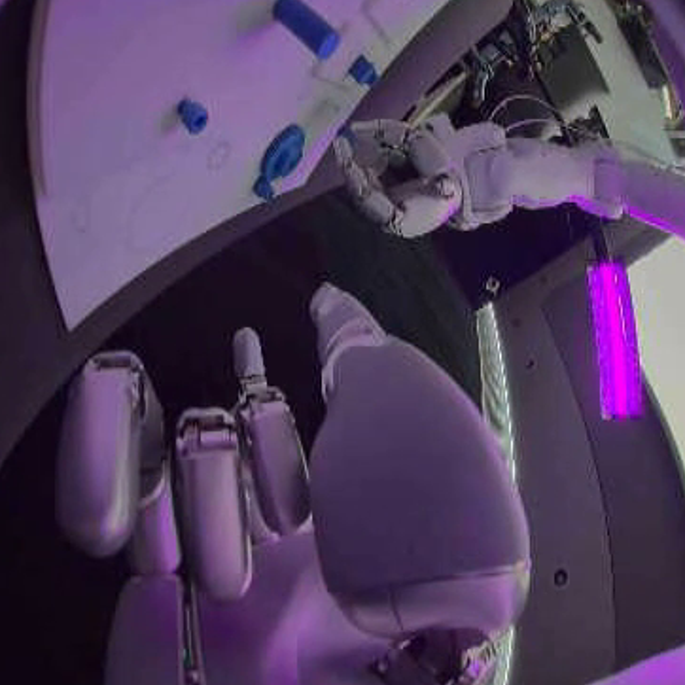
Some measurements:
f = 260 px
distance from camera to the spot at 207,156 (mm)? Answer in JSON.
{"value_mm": 167}

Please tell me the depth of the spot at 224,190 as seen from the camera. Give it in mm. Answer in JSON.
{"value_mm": 226}

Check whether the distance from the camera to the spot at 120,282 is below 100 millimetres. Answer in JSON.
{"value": false}

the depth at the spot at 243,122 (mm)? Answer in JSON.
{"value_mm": 174}

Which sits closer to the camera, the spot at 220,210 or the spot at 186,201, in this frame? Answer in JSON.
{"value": "spot at 186,201"}

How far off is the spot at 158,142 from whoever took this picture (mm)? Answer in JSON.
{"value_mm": 115}

